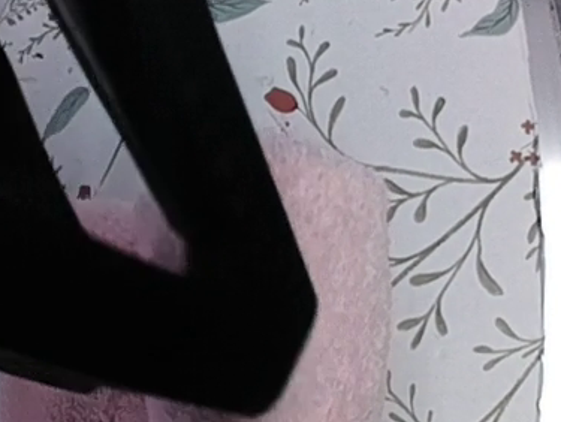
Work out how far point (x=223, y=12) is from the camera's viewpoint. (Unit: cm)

I'd estimate 16.7 cm.

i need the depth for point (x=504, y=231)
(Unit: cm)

Maybe 12.9 cm.

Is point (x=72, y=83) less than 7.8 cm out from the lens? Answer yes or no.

No

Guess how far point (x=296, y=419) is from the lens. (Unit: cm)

It's 8.2 cm away.

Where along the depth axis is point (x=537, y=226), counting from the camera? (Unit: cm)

About 12.8 cm from the camera.

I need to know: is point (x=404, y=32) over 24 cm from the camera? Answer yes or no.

No

